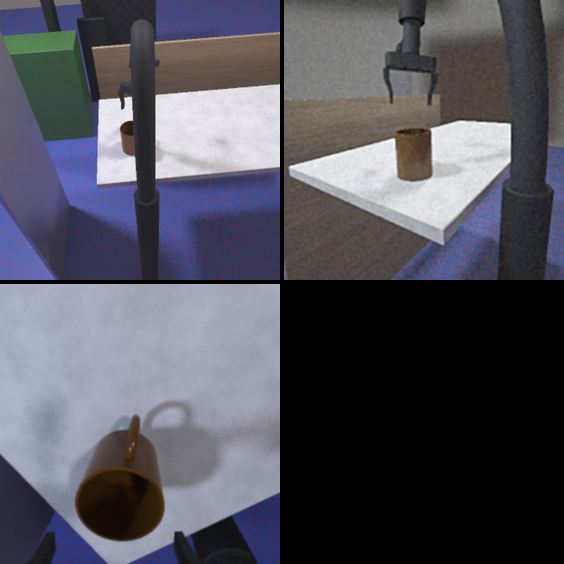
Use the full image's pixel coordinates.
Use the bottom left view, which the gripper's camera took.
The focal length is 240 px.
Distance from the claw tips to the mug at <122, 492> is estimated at 165 millimeters.
